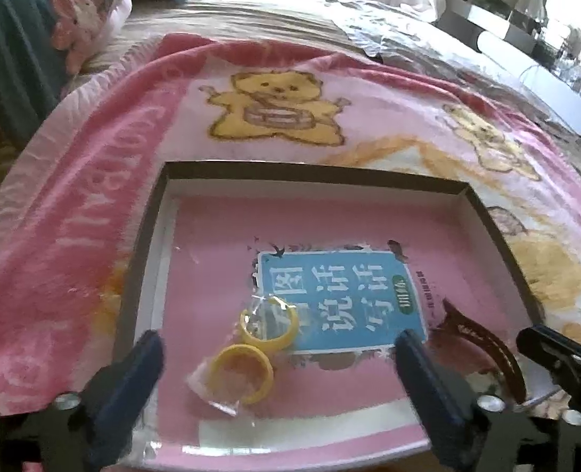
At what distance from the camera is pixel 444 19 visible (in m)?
2.003

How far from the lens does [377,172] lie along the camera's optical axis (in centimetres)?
29.4

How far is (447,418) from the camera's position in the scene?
6.5 centimetres

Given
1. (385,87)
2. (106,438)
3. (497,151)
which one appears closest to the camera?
(106,438)

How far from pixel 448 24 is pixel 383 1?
1.849ft

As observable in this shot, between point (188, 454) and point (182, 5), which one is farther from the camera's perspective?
point (182, 5)

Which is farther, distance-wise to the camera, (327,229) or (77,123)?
(77,123)

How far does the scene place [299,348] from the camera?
0.671 feet

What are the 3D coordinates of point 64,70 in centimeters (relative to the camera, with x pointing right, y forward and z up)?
(-26.5, 28.4, 20.2)

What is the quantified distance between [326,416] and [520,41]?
247.2 cm

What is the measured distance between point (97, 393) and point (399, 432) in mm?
178

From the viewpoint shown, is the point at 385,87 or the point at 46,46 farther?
the point at 385,87

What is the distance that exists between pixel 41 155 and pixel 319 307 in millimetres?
314

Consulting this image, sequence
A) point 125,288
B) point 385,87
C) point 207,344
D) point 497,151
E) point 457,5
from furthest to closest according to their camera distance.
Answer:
point 457,5 → point 385,87 → point 497,151 → point 207,344 → point 125,288

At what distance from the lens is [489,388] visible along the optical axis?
0.199 meters

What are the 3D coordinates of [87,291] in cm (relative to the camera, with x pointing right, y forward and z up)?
(-14.9, 20.6, -4.0)

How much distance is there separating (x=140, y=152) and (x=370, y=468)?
34.2 cm

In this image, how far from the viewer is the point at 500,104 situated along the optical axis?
0.649 meters

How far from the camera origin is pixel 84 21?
0.926 ft

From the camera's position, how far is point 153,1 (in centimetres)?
79.3

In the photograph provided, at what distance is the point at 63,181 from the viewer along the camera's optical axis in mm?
269

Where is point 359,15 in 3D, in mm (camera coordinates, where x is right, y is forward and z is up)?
(276, 1056, 866)

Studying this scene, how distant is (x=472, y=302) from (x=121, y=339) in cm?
26.9
